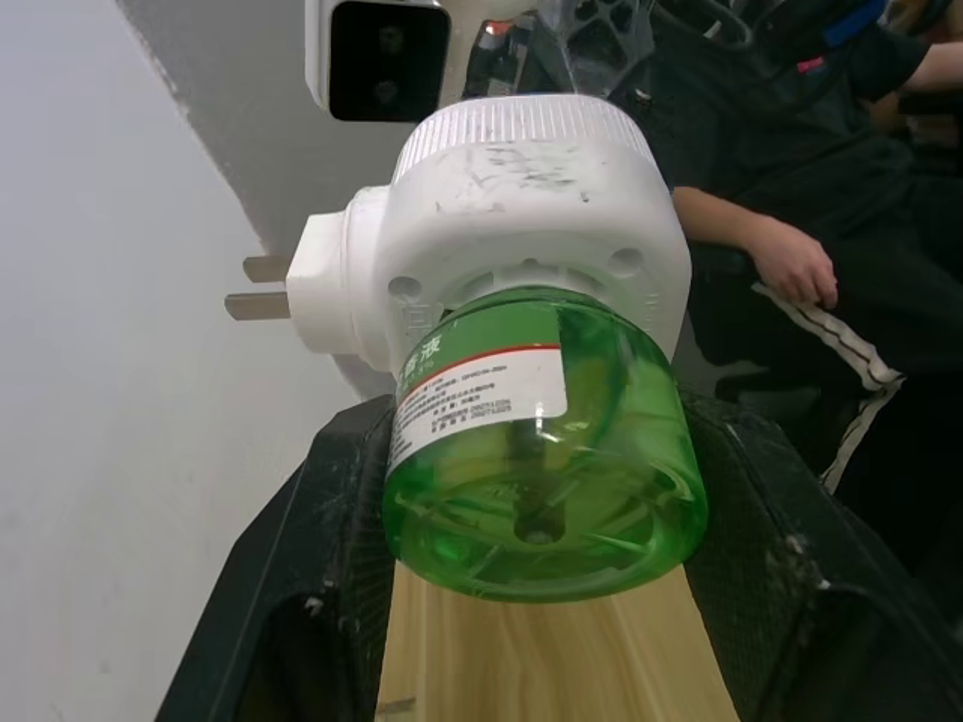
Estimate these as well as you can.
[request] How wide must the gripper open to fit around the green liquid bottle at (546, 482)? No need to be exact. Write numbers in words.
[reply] Thirty-six millimetres
